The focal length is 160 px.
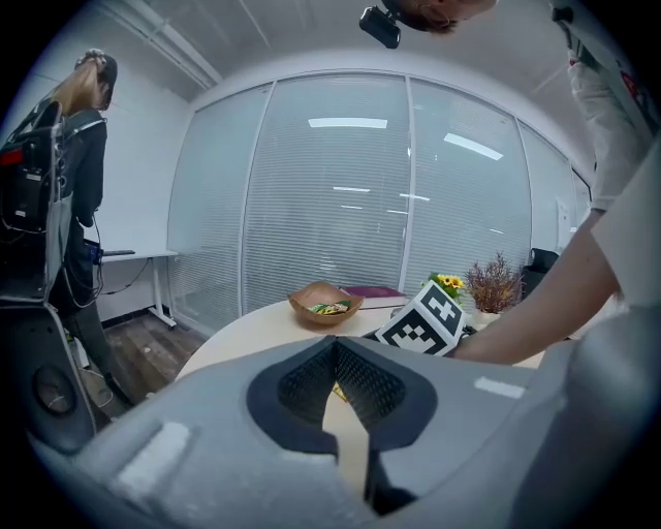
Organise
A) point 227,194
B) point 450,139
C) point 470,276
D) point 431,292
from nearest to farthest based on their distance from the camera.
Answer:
point 431,292 → point 470,276 → point 450,139 → point 227,194

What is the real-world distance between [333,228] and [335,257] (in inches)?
6.95

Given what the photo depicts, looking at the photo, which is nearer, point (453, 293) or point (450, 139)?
point (453, 293)

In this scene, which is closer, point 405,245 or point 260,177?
point 405,245

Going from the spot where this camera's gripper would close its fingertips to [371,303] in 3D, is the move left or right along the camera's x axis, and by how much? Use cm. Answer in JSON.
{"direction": "right", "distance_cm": 14.9}

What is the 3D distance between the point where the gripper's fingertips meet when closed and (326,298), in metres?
0.476

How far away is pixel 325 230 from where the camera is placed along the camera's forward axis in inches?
37.05

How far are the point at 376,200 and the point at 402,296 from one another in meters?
0.564

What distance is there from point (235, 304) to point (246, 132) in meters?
1.369

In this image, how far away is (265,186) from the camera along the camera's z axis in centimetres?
96.9

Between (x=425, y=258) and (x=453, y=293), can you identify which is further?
(x=425, y=258)

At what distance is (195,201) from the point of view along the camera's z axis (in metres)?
1.056

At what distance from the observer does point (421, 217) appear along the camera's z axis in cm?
83.7

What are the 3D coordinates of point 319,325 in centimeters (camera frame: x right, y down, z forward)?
(-4.0, 19.4, 44.5)

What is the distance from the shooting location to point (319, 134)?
0.888 meters

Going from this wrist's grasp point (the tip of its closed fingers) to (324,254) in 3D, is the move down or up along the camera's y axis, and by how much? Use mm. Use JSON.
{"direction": "up", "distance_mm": 92}

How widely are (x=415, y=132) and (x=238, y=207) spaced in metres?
1.329

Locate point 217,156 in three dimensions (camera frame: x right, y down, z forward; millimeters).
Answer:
(-977, -886, 995)

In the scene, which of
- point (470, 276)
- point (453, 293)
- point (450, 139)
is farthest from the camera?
point (450, 139)

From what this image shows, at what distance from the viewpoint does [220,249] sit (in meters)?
1.048

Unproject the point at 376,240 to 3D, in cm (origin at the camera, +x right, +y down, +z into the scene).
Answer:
(25.8, -12.3, 90.2)

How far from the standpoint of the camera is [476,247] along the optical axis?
794 mm

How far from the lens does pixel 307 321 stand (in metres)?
0.459

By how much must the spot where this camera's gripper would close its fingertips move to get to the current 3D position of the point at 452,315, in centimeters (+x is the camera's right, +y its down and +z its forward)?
(12.6, 0.8, 3.4)

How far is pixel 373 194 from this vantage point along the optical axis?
0.882m

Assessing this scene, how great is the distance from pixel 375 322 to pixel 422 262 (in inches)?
22.45

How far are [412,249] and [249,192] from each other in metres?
1.154
